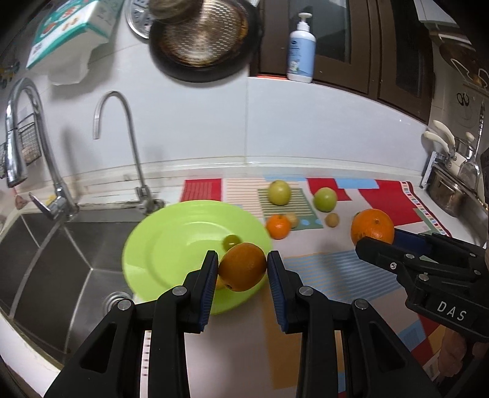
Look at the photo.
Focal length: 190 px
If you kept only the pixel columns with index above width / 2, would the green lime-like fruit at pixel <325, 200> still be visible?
Yes

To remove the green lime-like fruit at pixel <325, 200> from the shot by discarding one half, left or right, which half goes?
Right

